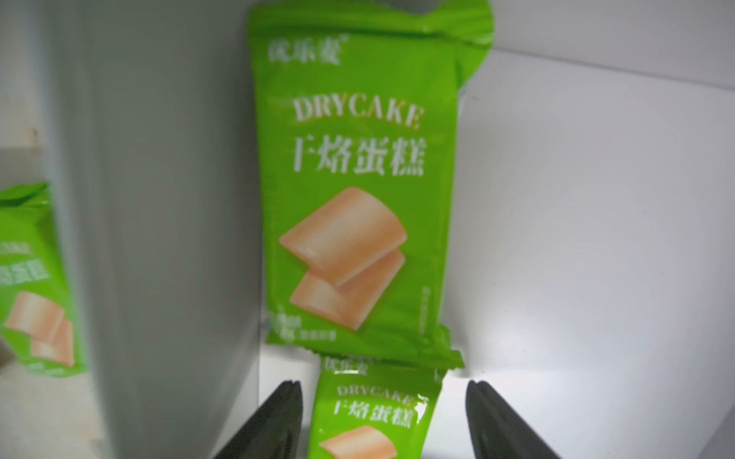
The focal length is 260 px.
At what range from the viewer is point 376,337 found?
0.076 metres

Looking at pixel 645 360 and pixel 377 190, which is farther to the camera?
pixel 645 360

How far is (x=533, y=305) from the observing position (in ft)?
0.290

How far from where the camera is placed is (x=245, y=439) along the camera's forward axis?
0.209ft

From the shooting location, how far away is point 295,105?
2.48 inches

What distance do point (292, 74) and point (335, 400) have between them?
91mm

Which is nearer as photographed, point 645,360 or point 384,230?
point 384,230

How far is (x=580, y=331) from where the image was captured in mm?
90

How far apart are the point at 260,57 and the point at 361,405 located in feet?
0.326

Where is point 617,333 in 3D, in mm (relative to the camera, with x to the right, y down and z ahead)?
(85, 31, 89)

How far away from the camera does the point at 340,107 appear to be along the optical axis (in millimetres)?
63

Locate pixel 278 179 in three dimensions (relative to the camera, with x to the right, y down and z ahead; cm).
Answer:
(-2.5, -1.4, 6.7)

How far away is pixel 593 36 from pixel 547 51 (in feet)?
0.037

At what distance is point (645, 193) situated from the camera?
76 mm

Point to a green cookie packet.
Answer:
(376, 414)

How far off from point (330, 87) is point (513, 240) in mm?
69

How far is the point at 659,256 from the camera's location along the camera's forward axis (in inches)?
3.17
